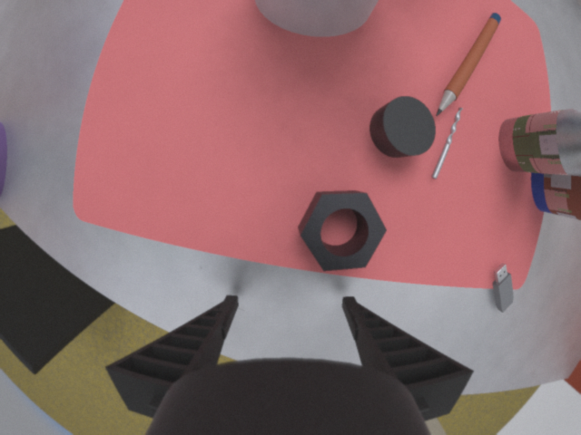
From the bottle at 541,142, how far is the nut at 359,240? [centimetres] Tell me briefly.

Looks like 13.9 cm.

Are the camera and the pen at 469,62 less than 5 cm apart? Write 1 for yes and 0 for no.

0

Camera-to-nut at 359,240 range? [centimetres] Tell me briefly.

Approximately 12.6 cm.

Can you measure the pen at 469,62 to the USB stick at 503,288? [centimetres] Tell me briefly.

Roughly 17.5 cm.

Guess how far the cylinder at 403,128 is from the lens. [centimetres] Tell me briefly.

10.9 cm.

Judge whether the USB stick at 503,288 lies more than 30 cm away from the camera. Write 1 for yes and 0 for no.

0

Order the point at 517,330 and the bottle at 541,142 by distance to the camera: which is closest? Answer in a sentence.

The bottle at 541,142 is closer.

